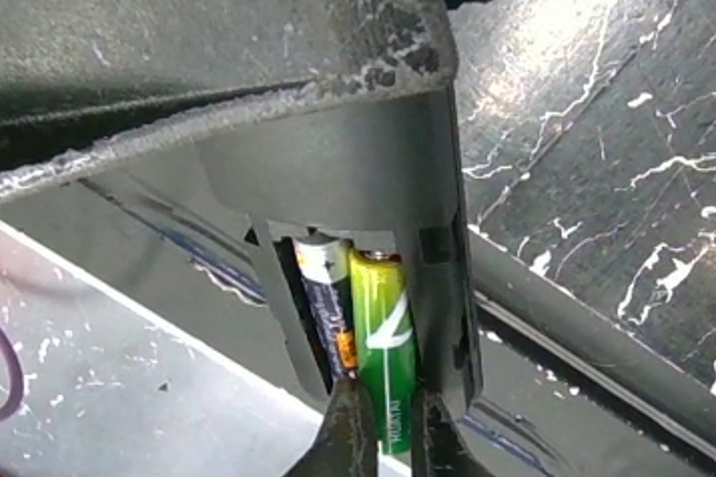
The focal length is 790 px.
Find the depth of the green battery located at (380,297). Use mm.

128 mm

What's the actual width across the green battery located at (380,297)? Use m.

0.010 m

